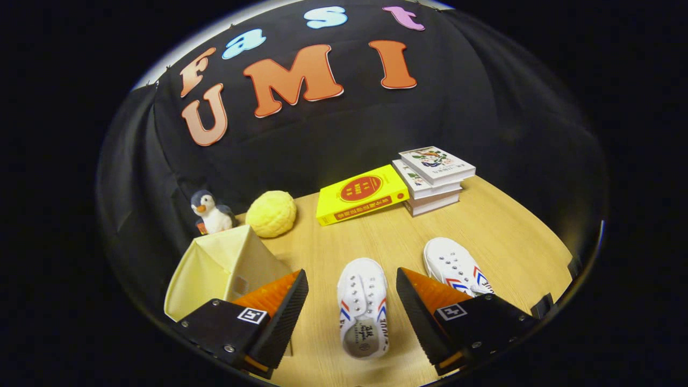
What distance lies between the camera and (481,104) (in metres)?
0.550

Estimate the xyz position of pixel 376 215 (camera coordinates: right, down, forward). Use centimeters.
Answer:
(7.6, 4.8, 48.7)

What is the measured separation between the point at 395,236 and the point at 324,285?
204mm

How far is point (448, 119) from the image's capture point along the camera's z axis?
62.3 cm

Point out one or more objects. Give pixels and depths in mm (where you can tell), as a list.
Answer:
- booth wall [484, 118]: 592 mm
- table [500, 236]

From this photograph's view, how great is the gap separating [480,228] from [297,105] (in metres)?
0.754

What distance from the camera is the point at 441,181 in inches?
16.57

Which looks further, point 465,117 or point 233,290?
point 465,117

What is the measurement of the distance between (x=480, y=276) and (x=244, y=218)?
823 millimetres

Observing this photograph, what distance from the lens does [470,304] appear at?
63mm

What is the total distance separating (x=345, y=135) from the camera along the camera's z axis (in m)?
0.656

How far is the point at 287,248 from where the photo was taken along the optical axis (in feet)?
1.431

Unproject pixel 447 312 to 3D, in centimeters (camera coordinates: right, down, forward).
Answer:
(5.0, 6.6, 6.2)

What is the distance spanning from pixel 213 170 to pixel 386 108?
34.28 inches

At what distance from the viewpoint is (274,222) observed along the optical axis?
1.497 feet

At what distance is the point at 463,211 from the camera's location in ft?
1.336

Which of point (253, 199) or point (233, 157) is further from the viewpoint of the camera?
point (253, 199)

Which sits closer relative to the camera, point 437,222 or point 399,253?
point 399,253
